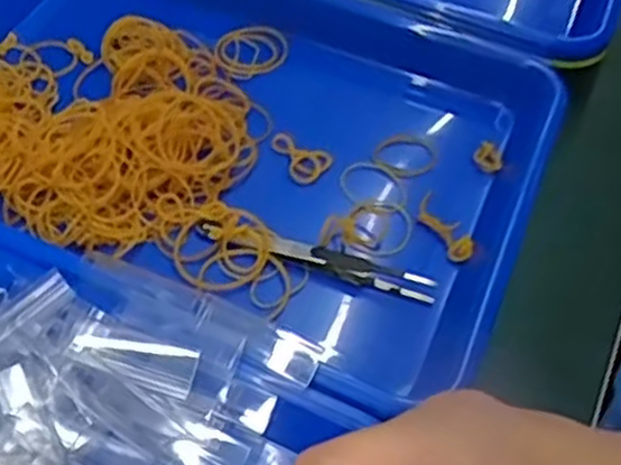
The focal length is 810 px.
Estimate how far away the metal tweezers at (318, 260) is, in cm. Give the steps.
Edge pixels: (201, 224), (434, 293)
Real size across the line of sight ≈ 11.7 cm
Size in pixels = sqrt((434 - 201)^2 + (293 - 224)^2) = 243 px
Depth = focal length * real size / size in pixels = 810 * 11.7 / 243 = 39.0 cm
